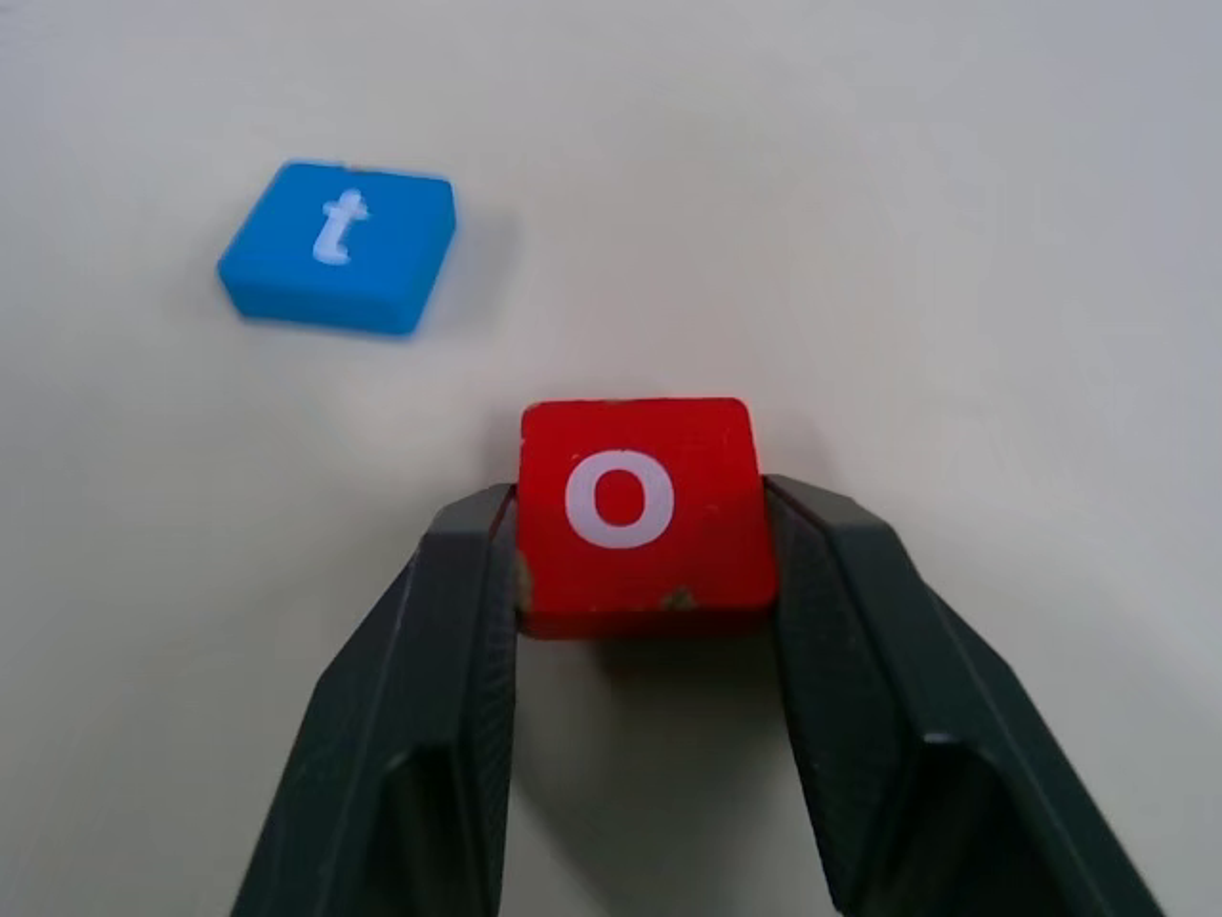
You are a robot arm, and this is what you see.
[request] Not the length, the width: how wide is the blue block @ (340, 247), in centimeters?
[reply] Around 3.2 cm
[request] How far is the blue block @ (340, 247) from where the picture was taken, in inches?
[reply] Around 4.7 in
